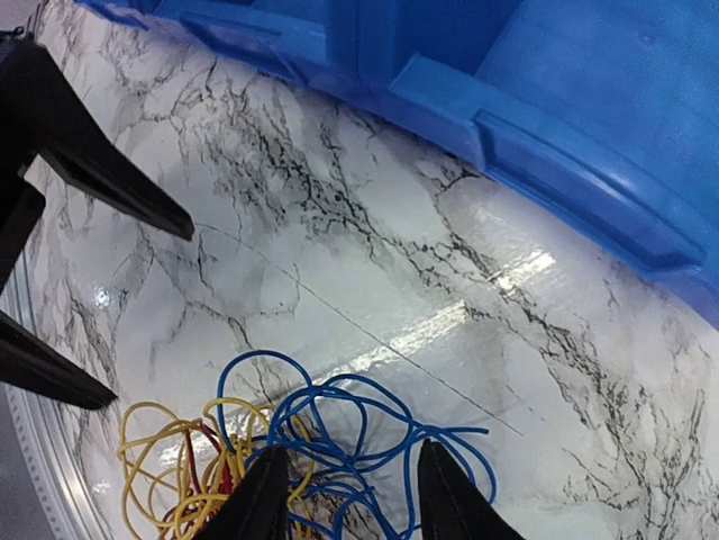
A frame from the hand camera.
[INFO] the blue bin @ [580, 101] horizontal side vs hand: right
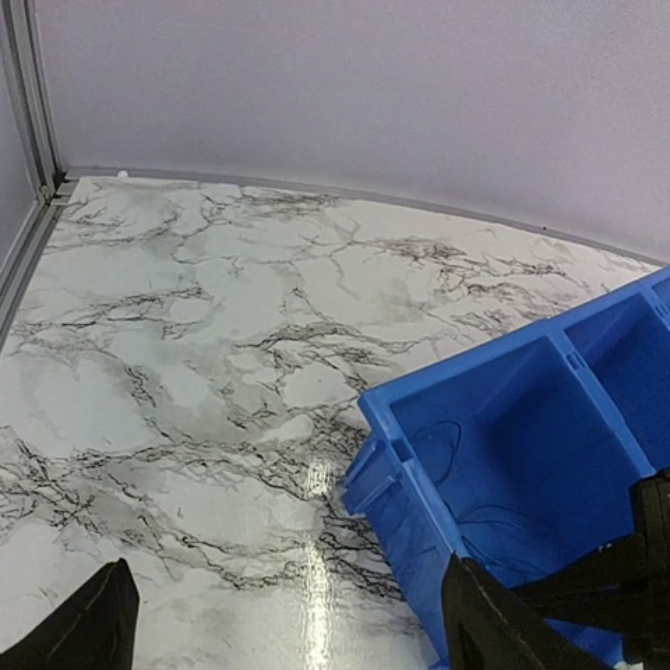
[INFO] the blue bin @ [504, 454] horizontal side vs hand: right
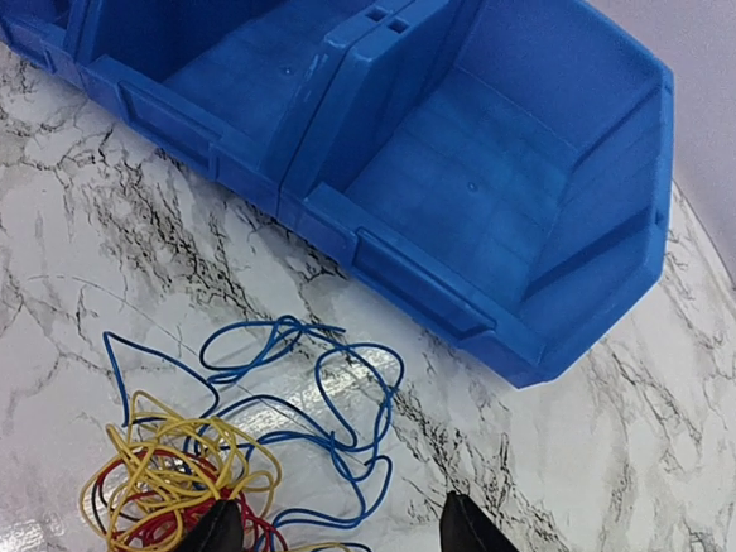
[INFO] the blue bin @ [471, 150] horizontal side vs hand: right
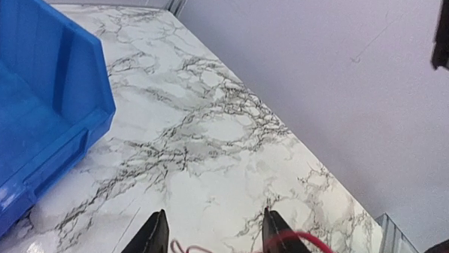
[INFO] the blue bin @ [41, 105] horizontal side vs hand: left
